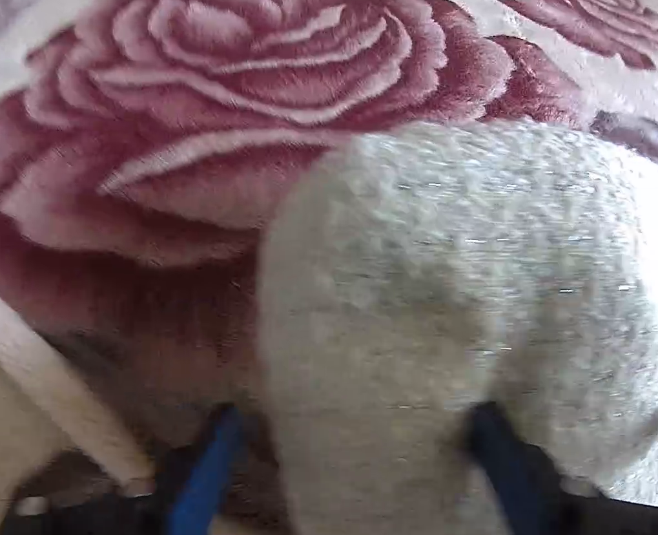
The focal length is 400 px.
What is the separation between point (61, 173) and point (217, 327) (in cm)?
16.2

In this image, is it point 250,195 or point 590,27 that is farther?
point 590,27

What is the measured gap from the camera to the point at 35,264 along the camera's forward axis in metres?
0.196

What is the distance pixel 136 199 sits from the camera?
216mm

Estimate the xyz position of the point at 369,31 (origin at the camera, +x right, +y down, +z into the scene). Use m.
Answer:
(0.029, -0.189, 0.280)

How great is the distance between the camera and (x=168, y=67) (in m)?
0.258

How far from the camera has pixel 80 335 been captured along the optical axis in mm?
183

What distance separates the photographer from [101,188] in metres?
0.219

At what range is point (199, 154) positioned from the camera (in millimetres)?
229

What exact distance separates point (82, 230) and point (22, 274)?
0.050 metres

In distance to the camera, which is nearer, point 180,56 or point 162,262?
point 162,262

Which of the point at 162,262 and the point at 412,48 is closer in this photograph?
the point at 162,262

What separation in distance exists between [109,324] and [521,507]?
0.650ft

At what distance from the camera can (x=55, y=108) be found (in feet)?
0.818

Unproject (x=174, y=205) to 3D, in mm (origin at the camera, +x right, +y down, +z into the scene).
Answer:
(-88, -36, 216)

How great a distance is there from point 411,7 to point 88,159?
286mm

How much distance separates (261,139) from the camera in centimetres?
23.5

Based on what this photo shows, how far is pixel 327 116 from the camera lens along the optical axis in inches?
9.63

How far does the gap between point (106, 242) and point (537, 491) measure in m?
0.230

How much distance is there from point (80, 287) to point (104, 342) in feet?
0.122

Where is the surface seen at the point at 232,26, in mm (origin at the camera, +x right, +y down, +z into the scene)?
(-80, -195, 276)
